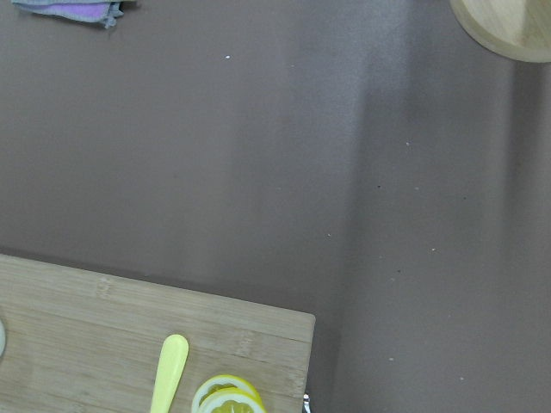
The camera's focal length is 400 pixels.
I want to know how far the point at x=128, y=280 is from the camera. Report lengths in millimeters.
About 352 mm
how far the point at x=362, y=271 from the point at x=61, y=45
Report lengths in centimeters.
About 37.2 cm
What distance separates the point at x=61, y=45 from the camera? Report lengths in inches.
About 15.9 in
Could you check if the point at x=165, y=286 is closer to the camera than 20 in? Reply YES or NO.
YES
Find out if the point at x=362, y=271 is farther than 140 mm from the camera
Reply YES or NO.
YES
